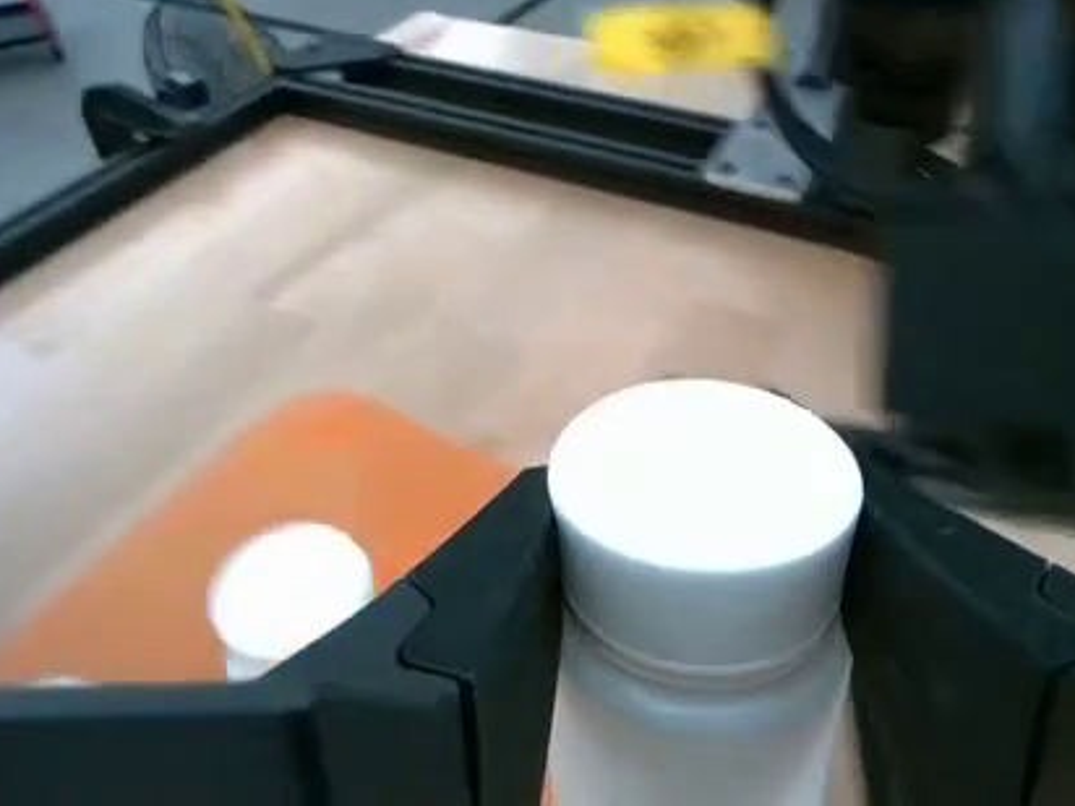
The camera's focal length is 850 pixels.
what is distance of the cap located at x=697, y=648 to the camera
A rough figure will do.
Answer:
About 0.09 meters
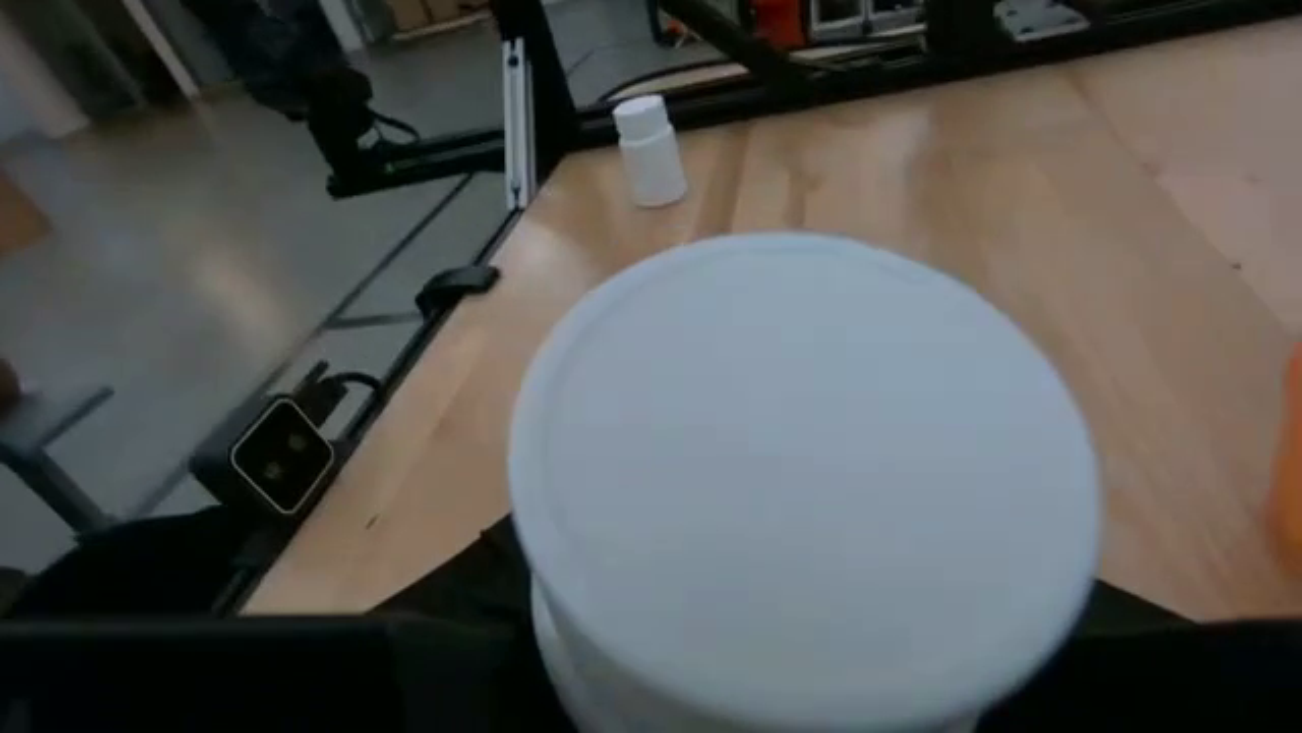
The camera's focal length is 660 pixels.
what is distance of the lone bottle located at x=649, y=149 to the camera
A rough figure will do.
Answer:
About 0.46 meters
